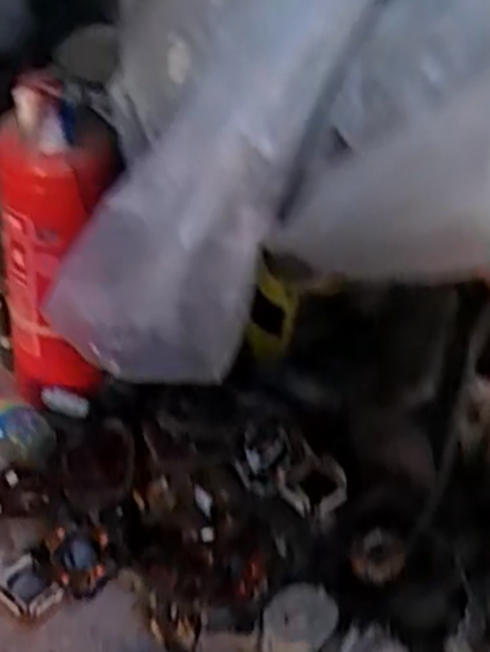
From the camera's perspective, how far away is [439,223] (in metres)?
0.51

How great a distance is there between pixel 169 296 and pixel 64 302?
0.08 m

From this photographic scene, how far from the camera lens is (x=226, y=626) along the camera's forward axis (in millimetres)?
968

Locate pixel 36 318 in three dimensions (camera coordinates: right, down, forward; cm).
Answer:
(-25.2, -0.7, 110.2)

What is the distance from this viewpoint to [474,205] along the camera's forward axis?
1.613 ft

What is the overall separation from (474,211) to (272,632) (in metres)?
0.60

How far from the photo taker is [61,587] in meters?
0.95

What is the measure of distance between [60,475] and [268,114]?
0.56 metres

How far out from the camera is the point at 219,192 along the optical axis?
0.63m

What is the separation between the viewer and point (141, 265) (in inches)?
25.14

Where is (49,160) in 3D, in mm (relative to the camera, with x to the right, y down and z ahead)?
(-202, -164, 970)

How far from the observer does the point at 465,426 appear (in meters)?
1.13

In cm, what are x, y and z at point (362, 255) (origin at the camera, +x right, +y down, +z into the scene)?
(6.8, -3.8, 56.6)

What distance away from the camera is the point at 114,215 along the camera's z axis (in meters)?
0.63

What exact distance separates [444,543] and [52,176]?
559 mm

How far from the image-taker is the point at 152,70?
30.42 inches
